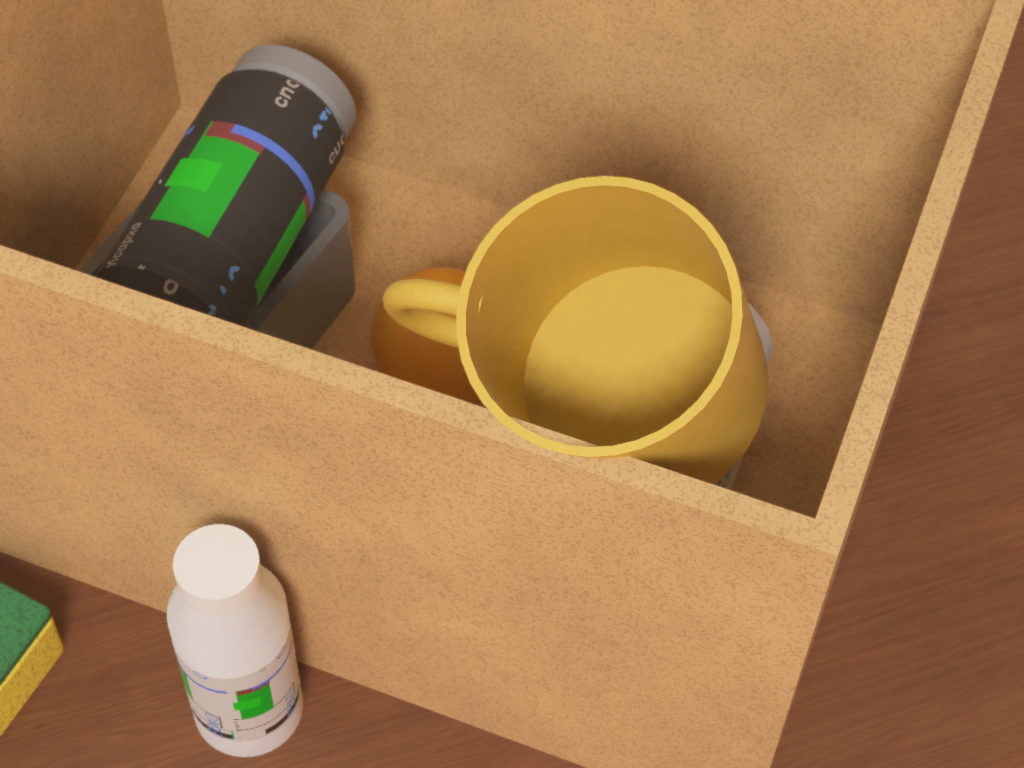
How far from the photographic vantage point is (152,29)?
907 mm

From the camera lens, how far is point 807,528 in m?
0.591

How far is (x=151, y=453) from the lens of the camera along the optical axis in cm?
70.3

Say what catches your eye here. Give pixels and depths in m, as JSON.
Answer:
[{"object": "bottle", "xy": [234, 643], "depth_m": 0.707}, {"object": "mug", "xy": [605, 327], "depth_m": 0.706}]

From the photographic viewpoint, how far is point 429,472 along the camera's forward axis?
638 mm

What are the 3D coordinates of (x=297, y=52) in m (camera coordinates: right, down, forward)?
(-0.090, -0.140, 0.832)

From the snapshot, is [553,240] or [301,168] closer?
[553,240]

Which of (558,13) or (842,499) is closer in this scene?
(842,499)

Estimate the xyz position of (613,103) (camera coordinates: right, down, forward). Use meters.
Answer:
(0.044, -0.121, 0.848)

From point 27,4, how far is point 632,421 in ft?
0.988

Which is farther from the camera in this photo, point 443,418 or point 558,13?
point 558,13

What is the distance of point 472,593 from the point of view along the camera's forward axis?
697 mm

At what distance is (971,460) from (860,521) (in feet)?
0.198

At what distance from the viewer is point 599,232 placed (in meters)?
0.666

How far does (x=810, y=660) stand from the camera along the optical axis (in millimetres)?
810

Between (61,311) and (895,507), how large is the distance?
382 millimetres

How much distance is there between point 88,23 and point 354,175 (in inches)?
6.12

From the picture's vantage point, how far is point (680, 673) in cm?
68.6
